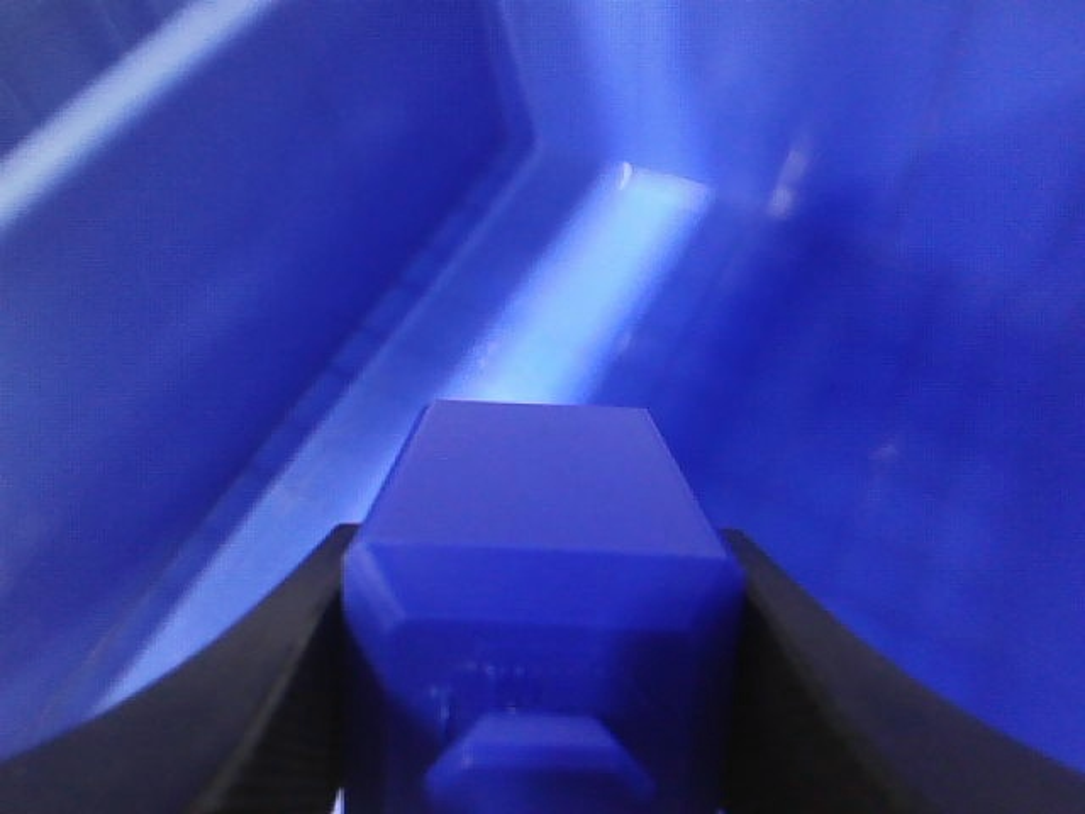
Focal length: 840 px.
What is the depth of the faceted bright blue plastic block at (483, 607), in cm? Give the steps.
True span: about 4.3 cm
Opposite edges: (346, 608), (740, 606)
Apparent span = sqrt((740 - 346)^2 + (608 - 606)^2) = 394 px
Depth = focal length * true span / apparent span = 840 * 4.3 / 394 = 9.2 cm
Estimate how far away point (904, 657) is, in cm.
30.5
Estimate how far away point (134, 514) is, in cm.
33.3
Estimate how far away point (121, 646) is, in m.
0.34
